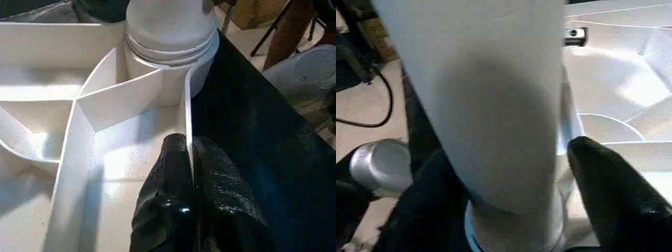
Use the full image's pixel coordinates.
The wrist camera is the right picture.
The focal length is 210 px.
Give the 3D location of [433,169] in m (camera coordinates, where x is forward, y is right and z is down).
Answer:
(0.074, -0.026, 0.015)

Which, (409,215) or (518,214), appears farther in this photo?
(518,214)

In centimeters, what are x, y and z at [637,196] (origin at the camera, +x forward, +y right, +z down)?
(6.1, 4.0, 2.1)

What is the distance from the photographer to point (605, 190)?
0.231ft

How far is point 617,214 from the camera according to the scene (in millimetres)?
64

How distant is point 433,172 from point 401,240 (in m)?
0.024

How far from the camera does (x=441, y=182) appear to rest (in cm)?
7.1

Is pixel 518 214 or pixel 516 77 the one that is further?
pixel 518 214

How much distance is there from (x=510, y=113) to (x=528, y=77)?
12 millimetres

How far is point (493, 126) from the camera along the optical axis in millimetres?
64

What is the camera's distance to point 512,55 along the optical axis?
52 millimetres

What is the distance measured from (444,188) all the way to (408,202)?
12mm

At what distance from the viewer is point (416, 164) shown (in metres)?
0.202

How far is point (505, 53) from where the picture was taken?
52mm

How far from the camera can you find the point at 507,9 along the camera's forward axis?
47mm

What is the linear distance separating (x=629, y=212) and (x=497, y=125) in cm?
4.7
